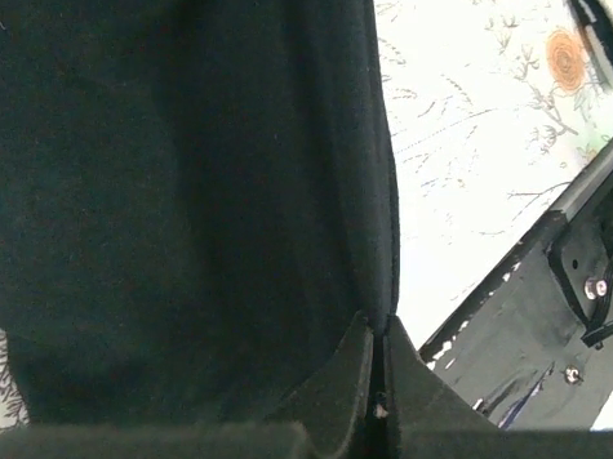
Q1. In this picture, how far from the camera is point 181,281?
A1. 18.9 centimetres

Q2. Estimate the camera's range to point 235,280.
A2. 19.2 centimetres

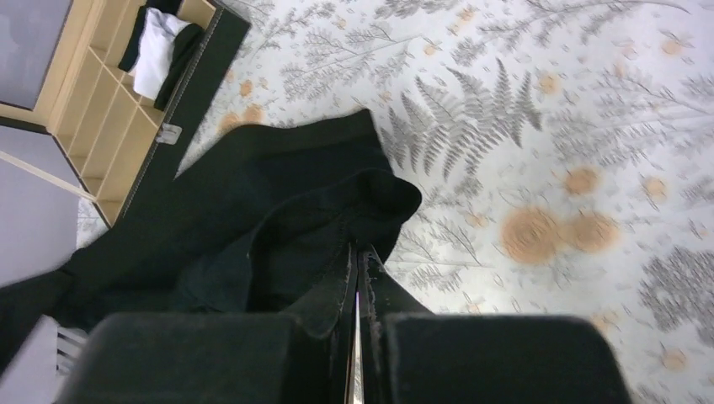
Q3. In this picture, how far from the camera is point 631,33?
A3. 26.1 centimetres

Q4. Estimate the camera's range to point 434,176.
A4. 32.9 centimetres

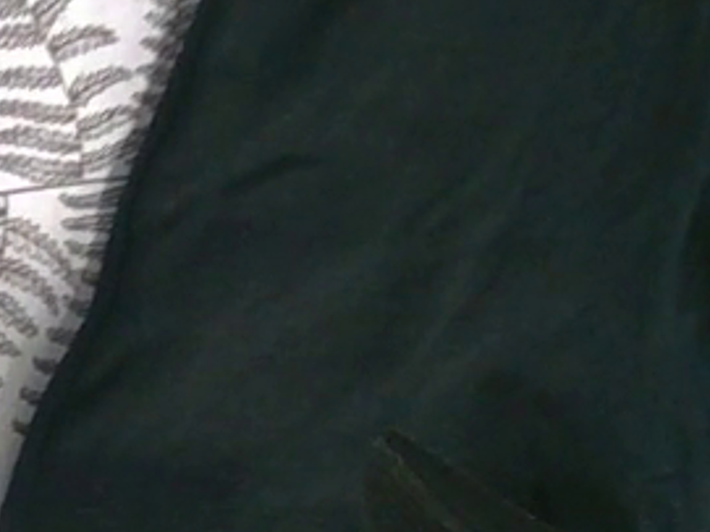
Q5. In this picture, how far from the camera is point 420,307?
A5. 21.7 centimetres

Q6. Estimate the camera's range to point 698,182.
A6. 26.1 centimetres

